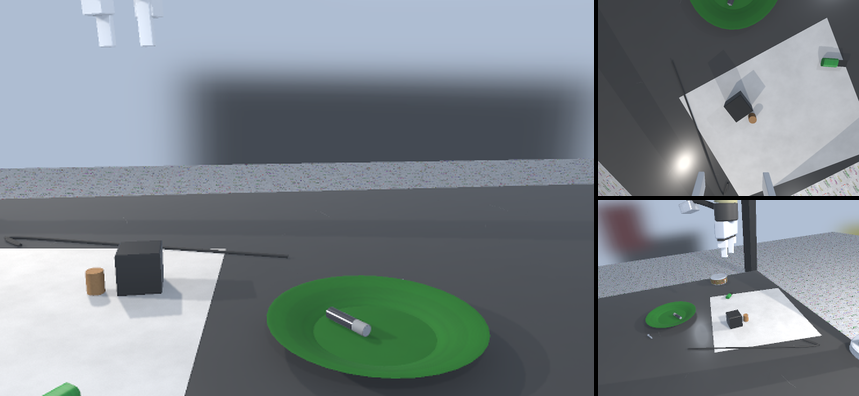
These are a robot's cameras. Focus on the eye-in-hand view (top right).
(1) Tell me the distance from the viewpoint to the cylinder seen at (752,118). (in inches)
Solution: 13.4 in
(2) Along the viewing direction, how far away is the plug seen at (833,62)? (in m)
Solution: 0.311 m
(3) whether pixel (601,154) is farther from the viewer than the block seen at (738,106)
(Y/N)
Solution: Y
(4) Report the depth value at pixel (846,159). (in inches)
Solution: 14.6 in
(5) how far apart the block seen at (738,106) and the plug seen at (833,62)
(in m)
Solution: 0.206 m
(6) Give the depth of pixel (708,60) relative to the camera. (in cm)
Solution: 34.1 cm
